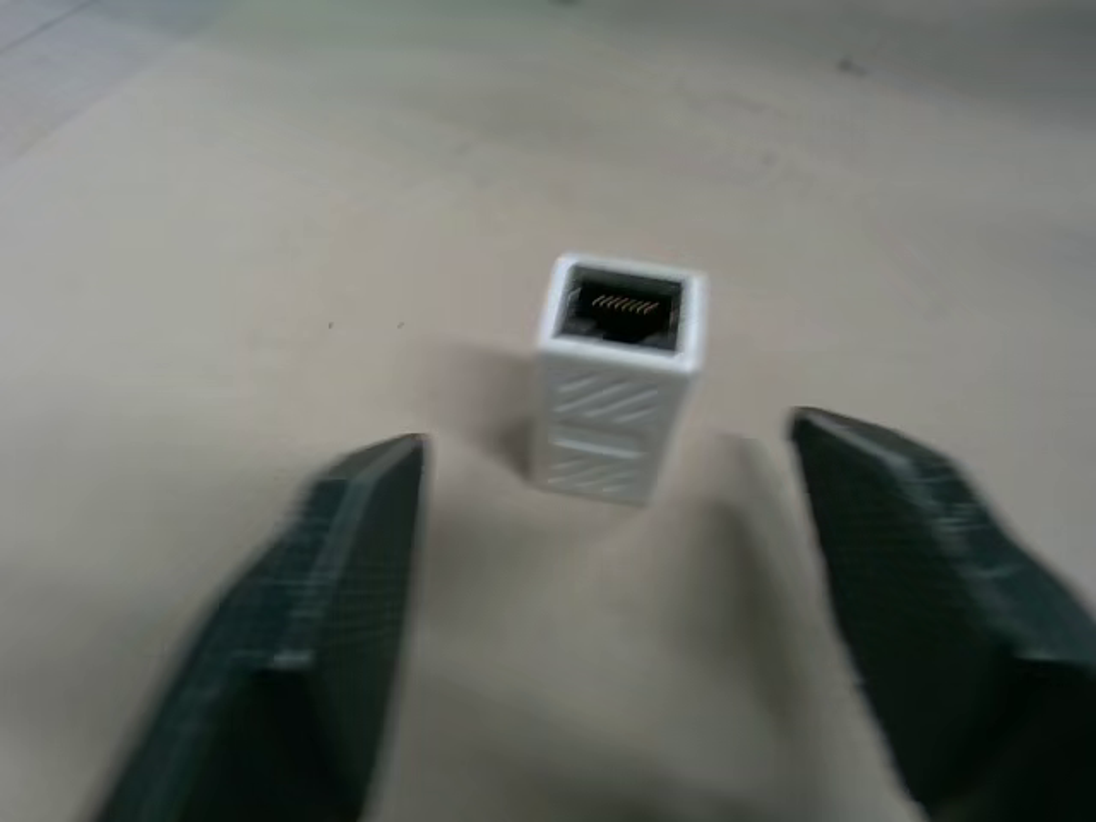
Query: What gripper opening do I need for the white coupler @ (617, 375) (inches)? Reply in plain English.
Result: In reality, the white coupler @ (617, 375) is 0.7 in wide.
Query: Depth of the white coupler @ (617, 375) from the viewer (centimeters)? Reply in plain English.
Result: The white coupler @ (617, 375) has a depth from the camera of 8.4 cm.
